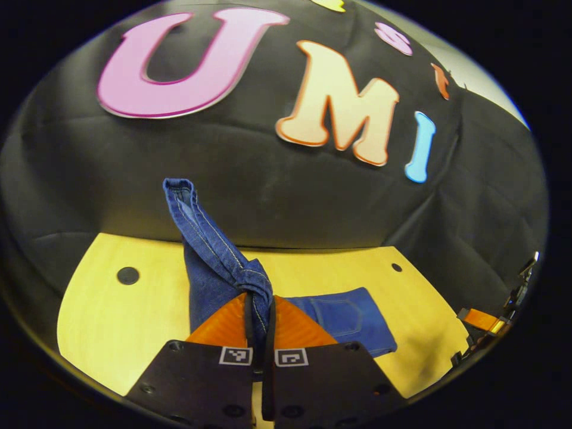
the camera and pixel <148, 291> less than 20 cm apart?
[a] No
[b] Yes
a
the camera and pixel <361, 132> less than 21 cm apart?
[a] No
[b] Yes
a
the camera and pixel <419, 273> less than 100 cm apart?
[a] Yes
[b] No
a
